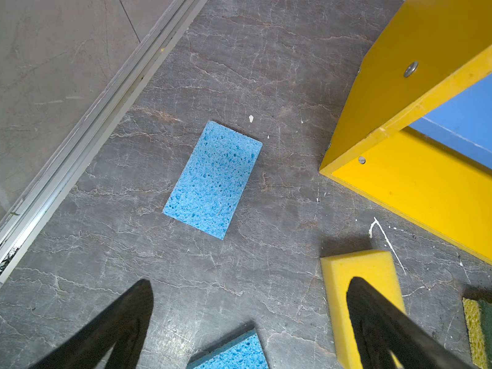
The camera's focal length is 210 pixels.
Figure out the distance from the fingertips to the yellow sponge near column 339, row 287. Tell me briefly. About 16 cm straight-line.
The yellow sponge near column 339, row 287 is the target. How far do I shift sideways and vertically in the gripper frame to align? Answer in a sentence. The gripper should go 9 cm right and 10 cm down.
